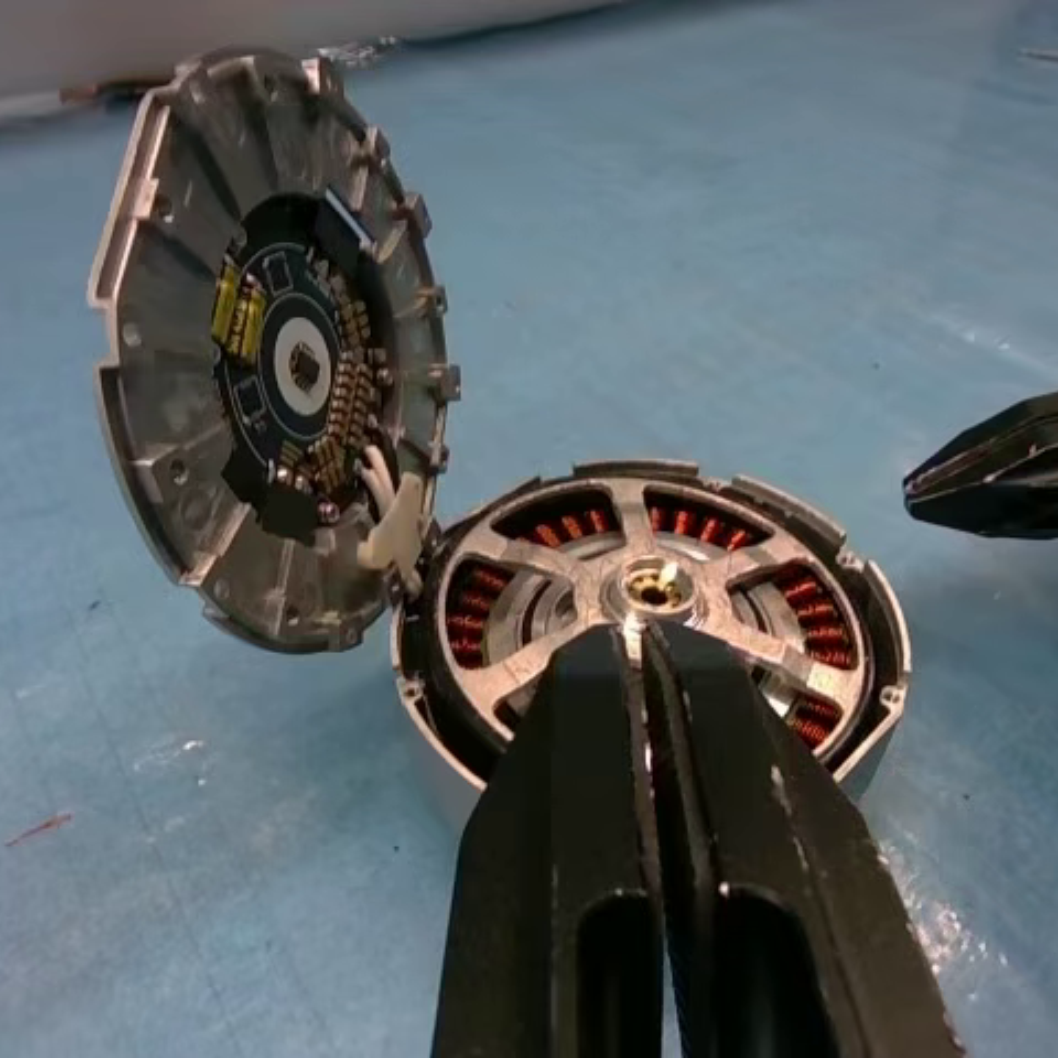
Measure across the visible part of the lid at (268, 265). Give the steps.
Real span ≈ 8.4 cm
Edges: (253, 54), (298, 652)
Apparent span = √((298 − 253)² + (652 − 54)²) = 600 px
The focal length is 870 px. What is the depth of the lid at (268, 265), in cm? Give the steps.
Depth = focal length × real span ÷ apparent span = 870 × 8.4 ÷ 600 = 12.2 cm
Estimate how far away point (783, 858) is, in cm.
6.3
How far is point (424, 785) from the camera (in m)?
0.170
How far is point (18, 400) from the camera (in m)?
0.273
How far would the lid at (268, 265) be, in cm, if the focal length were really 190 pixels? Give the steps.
Depth = focal length × real span ÷ apparent span = 190 × 8.4 ÷ 600 = 2.7 cm
